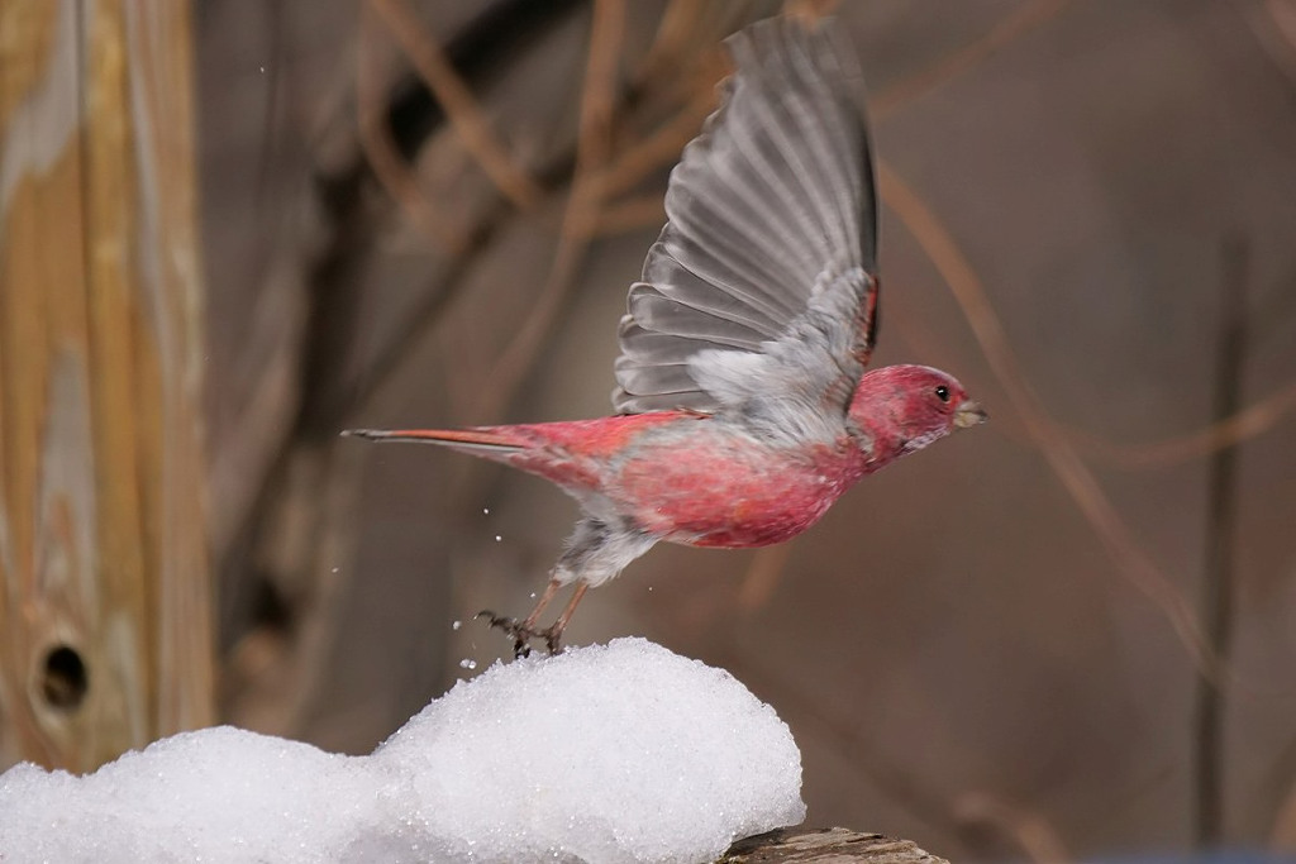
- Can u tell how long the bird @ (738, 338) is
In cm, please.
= 16.0
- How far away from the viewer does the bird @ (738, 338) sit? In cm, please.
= 50.4
